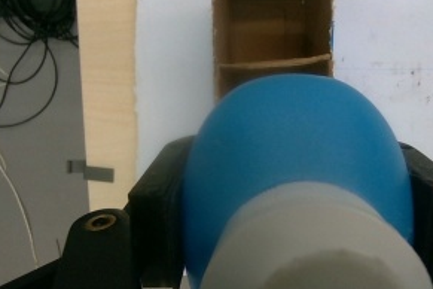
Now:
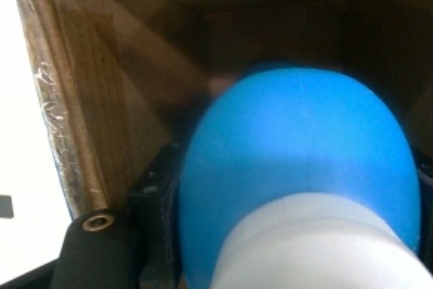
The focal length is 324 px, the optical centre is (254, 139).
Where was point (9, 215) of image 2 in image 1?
[111, 180]
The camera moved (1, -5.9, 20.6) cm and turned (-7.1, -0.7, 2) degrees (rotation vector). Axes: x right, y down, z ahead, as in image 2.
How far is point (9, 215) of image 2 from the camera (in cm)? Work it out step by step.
Same point in image 1: (111, 180)
Lens distortion: small
Corrected for the turn = (111, 180) rotated by (7.1, 0.7, -2) degrees = (118, 144)
Parallax in x = 118 - 9 = 109 px
Pixels from centre = 118 - 254 = -136 px
Depth = (focal length * move right - pixels from centre * move ahead) / parallax = (324 * 1 - (-136) * 20.6) / 109 = (324 - (-2801.6)) / 109 = 3125.6 / 109 = 28.7 cm
